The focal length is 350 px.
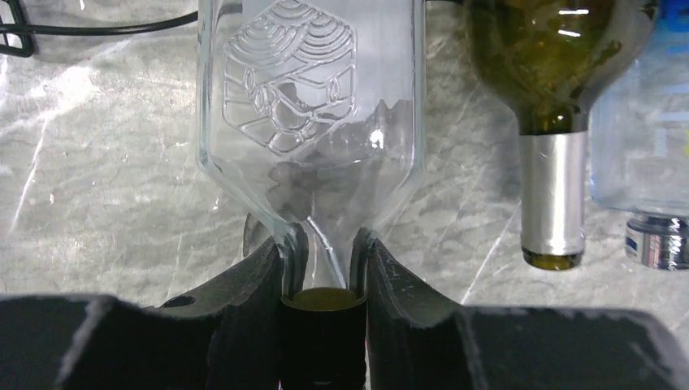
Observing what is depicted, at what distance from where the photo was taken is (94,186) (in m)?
0.172

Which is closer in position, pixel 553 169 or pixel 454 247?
pixel 553 169

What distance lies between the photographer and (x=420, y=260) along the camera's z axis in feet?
0.752

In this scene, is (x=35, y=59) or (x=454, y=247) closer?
(x=35, y=59)

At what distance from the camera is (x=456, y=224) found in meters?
0.229

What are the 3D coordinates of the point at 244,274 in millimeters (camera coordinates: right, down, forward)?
(-27, 21, 94)

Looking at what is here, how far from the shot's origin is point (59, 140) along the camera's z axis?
163 mm

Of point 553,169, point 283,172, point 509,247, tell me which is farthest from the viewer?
point 509,247

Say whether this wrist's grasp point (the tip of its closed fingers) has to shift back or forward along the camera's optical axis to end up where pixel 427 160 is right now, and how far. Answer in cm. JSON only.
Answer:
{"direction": "forward", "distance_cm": 6.4}

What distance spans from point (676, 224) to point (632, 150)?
4.7 centimetres

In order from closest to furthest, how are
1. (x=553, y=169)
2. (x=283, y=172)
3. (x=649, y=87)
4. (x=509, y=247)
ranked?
(x=283, y=172) < (x=553, y=169) < (x=649, y=87) < (x=509, y=247)

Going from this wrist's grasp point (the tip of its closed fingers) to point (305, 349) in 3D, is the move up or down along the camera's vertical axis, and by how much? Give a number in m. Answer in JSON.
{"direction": "down", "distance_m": 0.029}

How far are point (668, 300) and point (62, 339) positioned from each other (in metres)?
0.419

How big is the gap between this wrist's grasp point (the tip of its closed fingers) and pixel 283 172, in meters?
0.046

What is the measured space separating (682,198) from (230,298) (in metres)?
0.225

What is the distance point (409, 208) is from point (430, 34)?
0.331ft

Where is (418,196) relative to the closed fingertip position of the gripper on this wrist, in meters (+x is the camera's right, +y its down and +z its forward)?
(0.053, -0.018, 0.068)

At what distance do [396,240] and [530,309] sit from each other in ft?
0.619

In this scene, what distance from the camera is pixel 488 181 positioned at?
8.97 inches

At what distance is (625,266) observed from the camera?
0.280 m

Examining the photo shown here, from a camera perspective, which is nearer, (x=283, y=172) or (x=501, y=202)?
(x=283, y=172)

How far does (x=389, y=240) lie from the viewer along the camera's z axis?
0.721 ft

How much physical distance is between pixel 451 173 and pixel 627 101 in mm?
106

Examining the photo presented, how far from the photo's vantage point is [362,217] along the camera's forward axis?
0.412 feet

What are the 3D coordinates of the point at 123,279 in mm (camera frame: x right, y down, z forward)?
(-118, 44, 185)

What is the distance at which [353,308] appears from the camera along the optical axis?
0.110m

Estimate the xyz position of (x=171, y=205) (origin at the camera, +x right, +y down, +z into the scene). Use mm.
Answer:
(-90, 4, 183)
